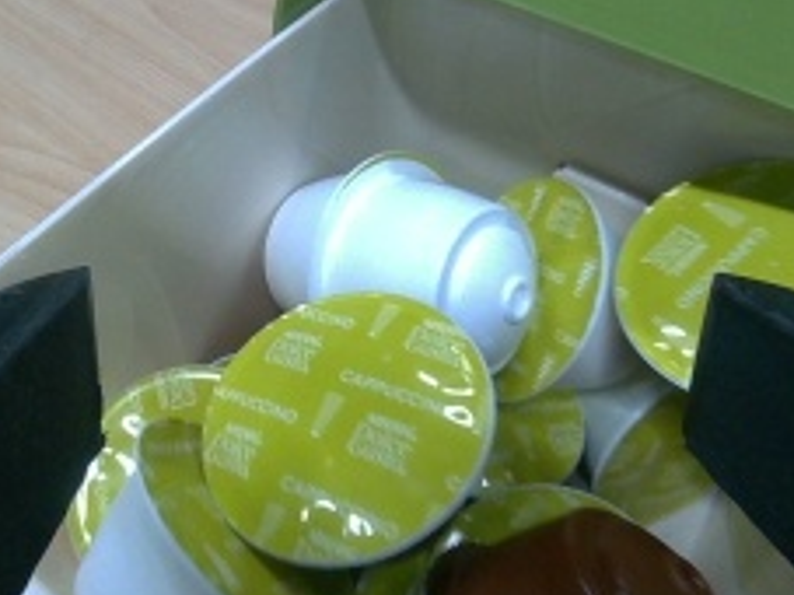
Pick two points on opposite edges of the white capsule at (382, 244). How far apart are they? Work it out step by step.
True size ≈ 6.3 cm
Opposite edges: (277, 212), (538, 292)
Apparent size = √((538 - 277)² + (292 - 212)²) = 273 px
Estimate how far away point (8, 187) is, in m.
0.30
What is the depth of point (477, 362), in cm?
13.3
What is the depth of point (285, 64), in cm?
16.3
